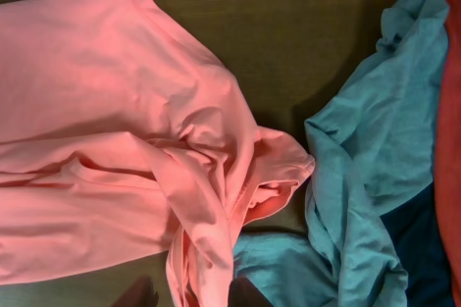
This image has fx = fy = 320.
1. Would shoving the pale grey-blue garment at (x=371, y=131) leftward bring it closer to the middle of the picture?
Yes.
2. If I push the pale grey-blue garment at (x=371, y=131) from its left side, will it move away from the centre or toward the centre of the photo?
Away from the centre.
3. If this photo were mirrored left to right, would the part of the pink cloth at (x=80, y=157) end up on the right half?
Yes.
